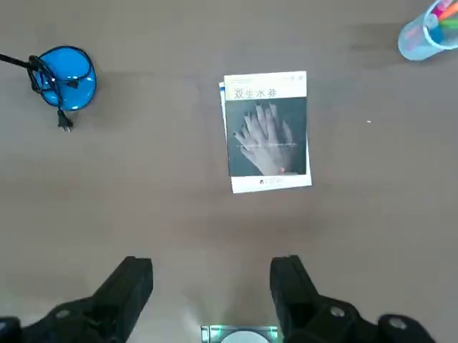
| the book seen at (262,105) width across (m) | 0.17 |
